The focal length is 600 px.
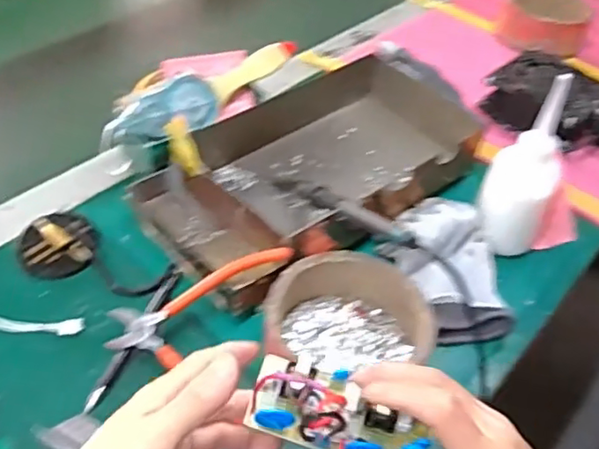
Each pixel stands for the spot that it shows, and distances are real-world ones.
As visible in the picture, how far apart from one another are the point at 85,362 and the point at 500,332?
1.086 feet

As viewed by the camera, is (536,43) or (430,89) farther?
(536,43)

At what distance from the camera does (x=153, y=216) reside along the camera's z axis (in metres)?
0.558

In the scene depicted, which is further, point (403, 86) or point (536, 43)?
point (536, 43)

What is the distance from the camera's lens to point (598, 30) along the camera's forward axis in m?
0.925

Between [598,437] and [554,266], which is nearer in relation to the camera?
[554,266]

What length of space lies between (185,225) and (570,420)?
3.609 ft

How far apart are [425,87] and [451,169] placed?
0.097 meters

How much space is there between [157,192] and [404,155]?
0.266 m

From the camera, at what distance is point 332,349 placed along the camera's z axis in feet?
1.554

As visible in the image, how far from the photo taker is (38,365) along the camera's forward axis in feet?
1.491

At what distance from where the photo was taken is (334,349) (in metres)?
0.473

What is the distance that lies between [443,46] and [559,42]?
160mm

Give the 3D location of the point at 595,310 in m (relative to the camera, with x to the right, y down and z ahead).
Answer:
(0.798, 0.232, 1.627)

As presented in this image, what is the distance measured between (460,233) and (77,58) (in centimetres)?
57.9

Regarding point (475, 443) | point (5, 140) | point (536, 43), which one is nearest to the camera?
point (475, 443)

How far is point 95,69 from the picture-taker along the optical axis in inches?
32.18

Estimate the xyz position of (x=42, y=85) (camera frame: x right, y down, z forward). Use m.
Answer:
(-0.329, -0.178, 0.771)

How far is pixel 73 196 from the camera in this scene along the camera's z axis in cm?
59.0

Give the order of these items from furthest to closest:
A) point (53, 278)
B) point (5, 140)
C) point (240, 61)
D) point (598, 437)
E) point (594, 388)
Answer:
point (594, 388) → point (598, 437) → point (5, 140) → point (240, 61) → point (53, 278)

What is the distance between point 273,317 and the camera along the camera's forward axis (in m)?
0.448

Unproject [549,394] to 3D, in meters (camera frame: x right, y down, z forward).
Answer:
(0.583, 0.398, 1.407)

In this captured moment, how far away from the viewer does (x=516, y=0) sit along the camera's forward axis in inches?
33.62
